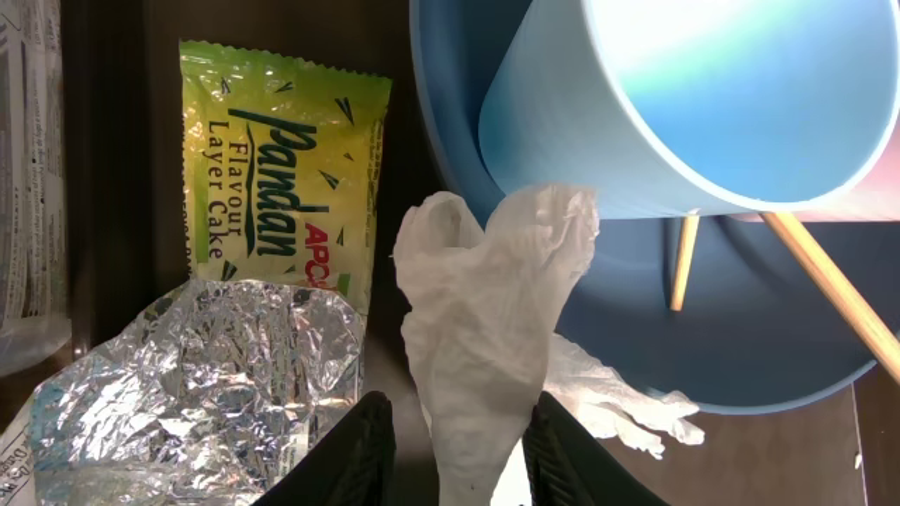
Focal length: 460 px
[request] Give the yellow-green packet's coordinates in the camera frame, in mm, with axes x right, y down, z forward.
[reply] [-48, -40, 129]
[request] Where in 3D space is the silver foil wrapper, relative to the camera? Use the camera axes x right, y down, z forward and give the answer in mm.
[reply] [-73, 44, 123]
